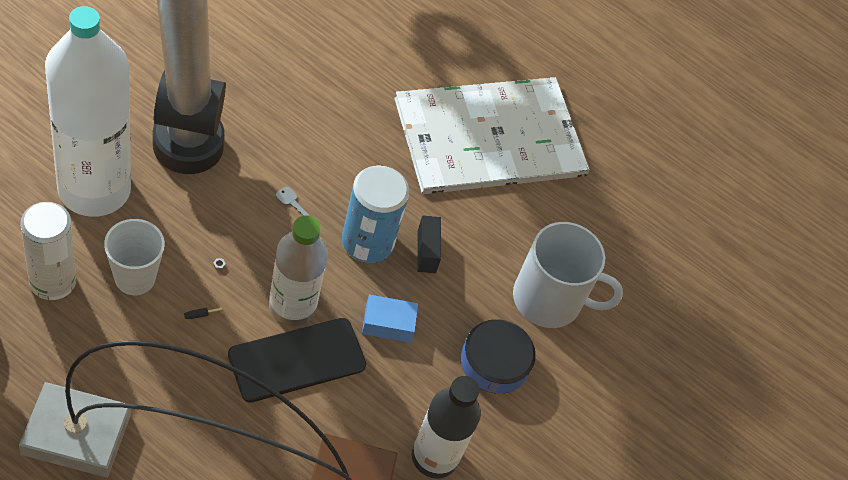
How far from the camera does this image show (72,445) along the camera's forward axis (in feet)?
4.758

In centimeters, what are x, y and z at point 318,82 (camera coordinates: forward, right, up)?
(180.5, -14.0, 20.9)

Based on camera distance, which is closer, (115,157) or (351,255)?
(115,157)

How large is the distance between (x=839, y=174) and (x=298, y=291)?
0.805m

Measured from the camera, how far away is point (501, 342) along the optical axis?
1.601 m

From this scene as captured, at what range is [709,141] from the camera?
1866mm

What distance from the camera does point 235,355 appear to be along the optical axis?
5.127ft

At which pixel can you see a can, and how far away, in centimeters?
(498,356), 159.0 centimeters

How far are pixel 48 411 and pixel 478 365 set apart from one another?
1.587ft

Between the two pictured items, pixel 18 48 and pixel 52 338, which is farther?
pixel 18 48

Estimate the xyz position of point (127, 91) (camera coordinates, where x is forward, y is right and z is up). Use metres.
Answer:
(1.493, -0.326, 0.163)

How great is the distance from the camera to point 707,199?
1.812 metres

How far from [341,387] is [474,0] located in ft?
2.120

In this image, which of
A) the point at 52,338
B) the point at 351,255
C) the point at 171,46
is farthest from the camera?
the point at 351,255

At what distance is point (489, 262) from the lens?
66.92 inches

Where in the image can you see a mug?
[565, 263]

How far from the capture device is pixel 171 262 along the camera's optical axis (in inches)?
63.88

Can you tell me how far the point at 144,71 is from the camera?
5.793 ft

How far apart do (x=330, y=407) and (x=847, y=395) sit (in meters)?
0.646
